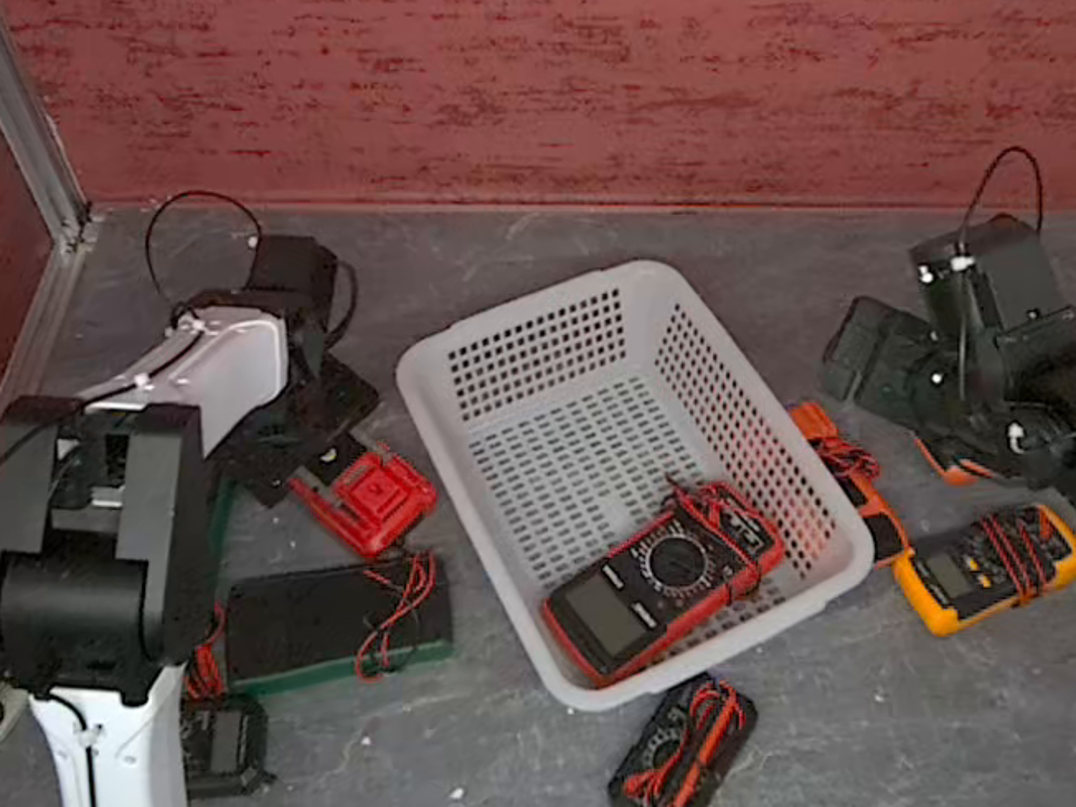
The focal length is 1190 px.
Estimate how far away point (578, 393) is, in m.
1.08
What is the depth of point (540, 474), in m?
1.03
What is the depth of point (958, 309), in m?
0.63
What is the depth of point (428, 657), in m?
0.91
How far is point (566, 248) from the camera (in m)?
1.21
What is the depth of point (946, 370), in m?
0.69
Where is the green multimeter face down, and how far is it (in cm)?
(395, 606), 91.0 cm
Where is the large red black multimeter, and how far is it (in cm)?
(710, 545), 93.7 cm
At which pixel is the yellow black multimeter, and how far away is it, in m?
(954, 578), 0.939 m
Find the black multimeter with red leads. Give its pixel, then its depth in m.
(679, 763), 0.833 m
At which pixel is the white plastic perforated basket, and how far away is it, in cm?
(646, 405), 107.2 cm
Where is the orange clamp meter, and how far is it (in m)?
(855, 466), 0.983 m
